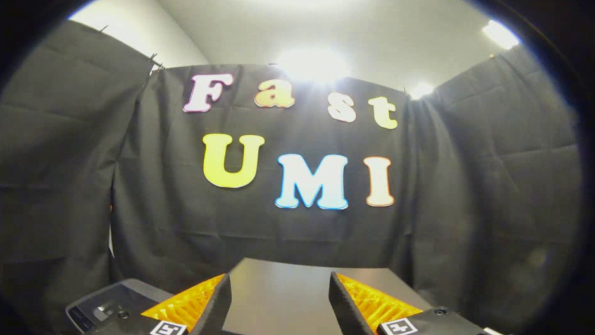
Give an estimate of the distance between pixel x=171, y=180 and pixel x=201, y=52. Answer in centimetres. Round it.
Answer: About 230 centimetres.
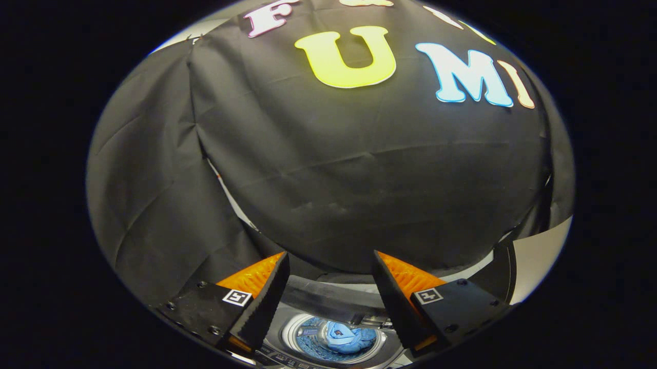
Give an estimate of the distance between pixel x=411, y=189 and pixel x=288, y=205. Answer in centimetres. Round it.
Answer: About 50 centimetres.
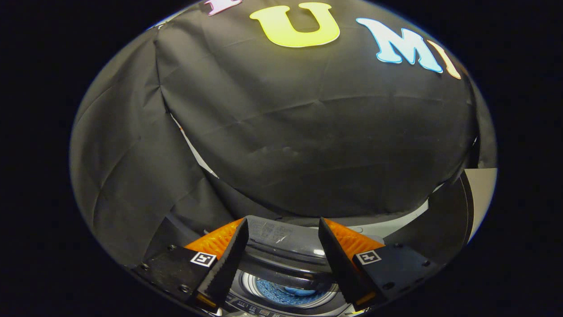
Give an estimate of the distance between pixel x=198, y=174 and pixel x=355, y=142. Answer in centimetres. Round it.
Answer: About 73 centimetres.
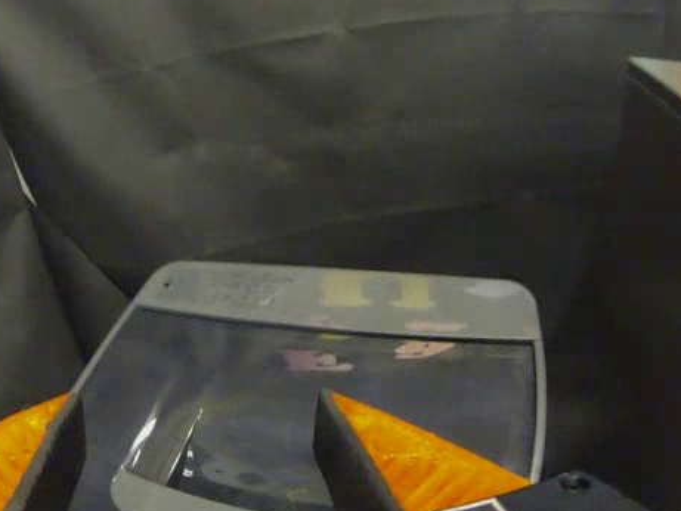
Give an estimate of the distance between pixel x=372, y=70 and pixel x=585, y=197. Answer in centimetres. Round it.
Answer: About 50 centimetres.
